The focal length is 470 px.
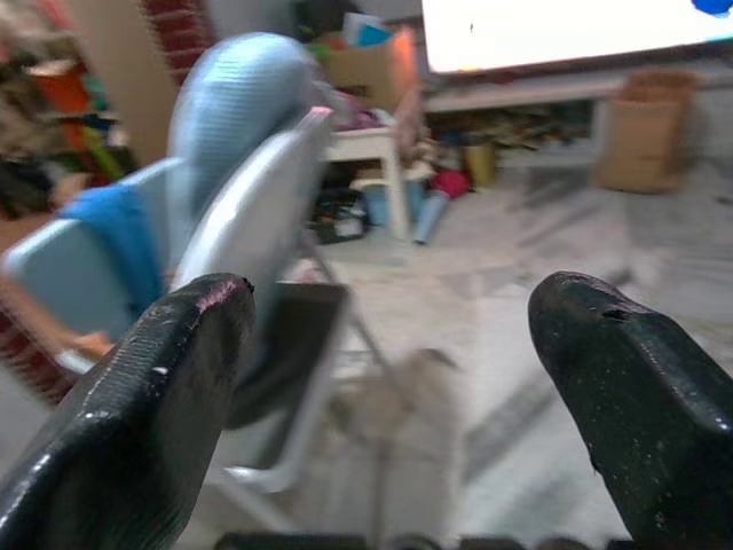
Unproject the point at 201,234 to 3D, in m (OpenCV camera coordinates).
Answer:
(-0.145, -0.037, 0.399)

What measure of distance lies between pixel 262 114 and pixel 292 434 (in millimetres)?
392

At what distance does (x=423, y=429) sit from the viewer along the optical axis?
1013mm

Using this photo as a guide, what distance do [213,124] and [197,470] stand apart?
44.0 centimetres

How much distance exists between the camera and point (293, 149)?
0.51 metres

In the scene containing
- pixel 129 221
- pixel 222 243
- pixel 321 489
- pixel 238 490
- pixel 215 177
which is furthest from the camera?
pixel 321 489

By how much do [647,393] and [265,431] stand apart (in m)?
0.60

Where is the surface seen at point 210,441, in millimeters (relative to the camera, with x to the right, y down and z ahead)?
(-27, 28, 79)

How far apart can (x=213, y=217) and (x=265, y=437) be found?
0.32 meters

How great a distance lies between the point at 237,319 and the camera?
0.302 feet

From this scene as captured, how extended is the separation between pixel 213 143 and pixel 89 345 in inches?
21.00

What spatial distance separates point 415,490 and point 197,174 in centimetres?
72.8

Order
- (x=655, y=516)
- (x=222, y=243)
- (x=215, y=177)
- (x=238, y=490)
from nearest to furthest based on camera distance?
(x=655, y=516), (x=222, y=243), (x=215, y=177), (x=238, y=490)

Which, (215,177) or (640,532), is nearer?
(640,532)

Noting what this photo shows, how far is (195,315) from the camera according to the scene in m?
0.07

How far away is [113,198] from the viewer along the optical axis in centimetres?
75.9

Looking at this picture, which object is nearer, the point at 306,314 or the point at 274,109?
the point at 274,109

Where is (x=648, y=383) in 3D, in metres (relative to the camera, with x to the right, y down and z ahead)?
(0.039, 0.015, 0.065)

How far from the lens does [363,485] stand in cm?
93.6

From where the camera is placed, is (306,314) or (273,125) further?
(306,314)

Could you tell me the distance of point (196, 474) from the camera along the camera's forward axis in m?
0.07

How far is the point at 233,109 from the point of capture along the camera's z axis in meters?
0.46

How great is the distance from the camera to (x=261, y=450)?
0.58 m
